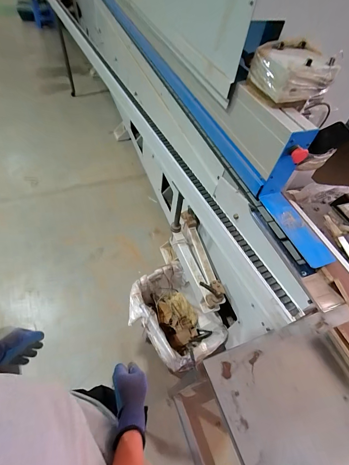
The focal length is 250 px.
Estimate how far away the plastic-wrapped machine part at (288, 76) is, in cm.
65.6
